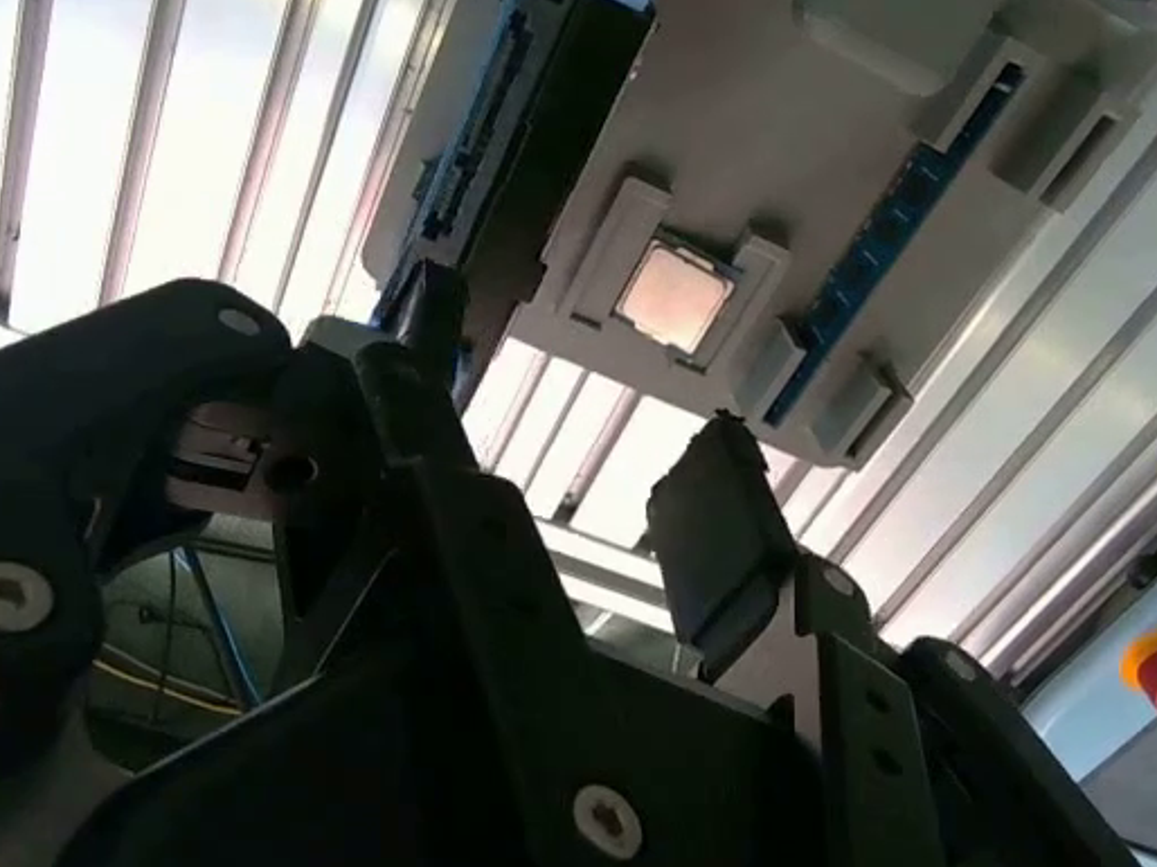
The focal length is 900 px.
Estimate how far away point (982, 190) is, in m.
0.299
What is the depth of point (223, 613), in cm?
148.5
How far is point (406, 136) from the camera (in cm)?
29.6
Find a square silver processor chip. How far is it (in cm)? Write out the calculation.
Location: (676, 296)
Endpoints: (635, 274), (713, 319)
Size in the image = √((713 − 635)² + (319 − 274)²) = 90 px
Actual size ≈ 3.2 cm
Distance from the camera = focal length × actual size ÷ size in the image = 900 × 3.2 ÷ 90 = 32.0 cm
